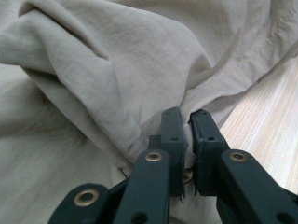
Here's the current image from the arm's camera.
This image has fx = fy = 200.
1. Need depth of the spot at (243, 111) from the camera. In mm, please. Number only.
175
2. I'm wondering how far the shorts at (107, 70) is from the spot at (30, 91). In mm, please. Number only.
55
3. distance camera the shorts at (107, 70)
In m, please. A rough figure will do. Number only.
0.09
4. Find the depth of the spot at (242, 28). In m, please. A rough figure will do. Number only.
0.17
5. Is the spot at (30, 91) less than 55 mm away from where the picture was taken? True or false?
false
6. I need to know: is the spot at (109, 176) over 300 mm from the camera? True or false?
false
